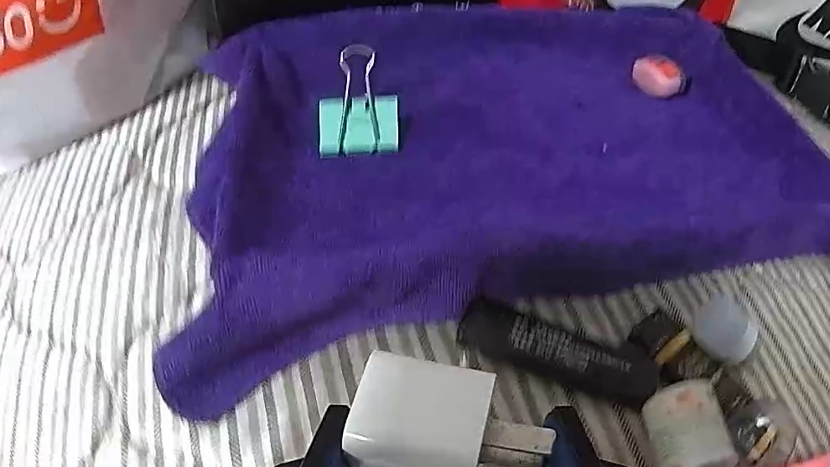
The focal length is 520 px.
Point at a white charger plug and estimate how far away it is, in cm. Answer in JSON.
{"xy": [417, 433], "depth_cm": 10.1}
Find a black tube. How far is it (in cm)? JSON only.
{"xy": [556, 347], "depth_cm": 19.0}
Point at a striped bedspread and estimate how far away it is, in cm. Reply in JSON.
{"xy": [65, 310], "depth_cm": 19.7}
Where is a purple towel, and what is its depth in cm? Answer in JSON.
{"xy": [508, 174], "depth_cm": 25.4}
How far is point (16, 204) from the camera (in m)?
0.235
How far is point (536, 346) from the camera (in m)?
0.189
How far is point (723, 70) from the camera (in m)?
0.314
